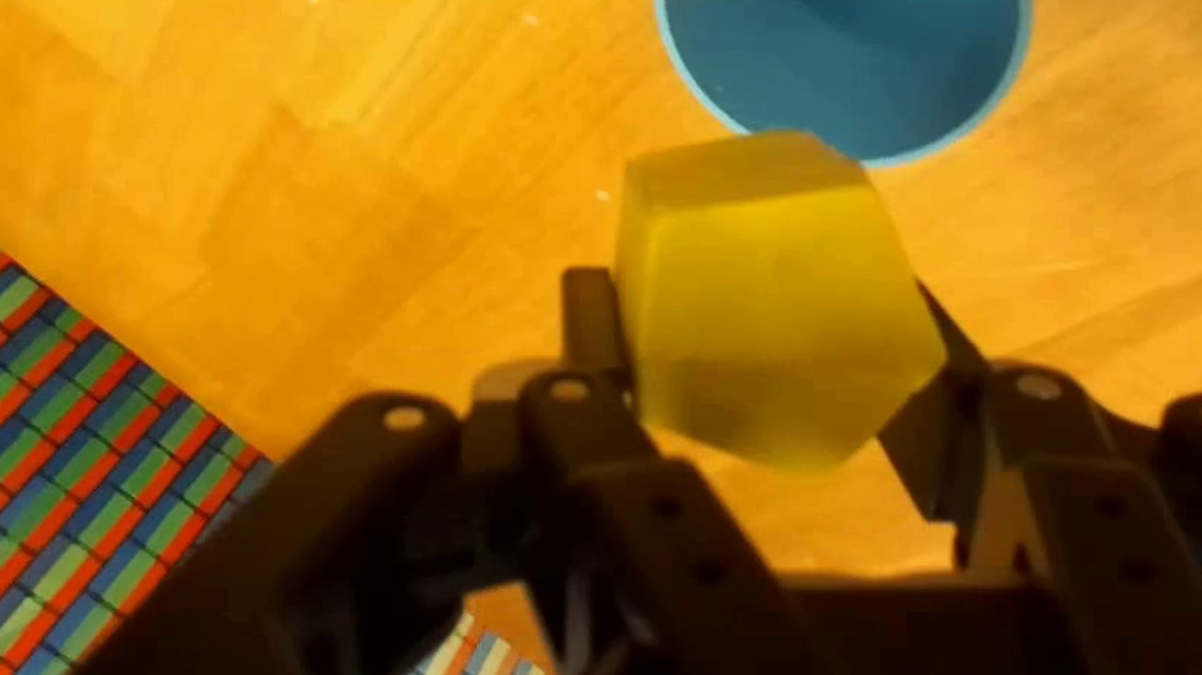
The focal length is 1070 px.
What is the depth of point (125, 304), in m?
0.615
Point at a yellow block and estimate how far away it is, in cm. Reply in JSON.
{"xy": [785, 346], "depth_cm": 13.9}
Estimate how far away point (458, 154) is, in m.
0.416
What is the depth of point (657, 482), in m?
0.099
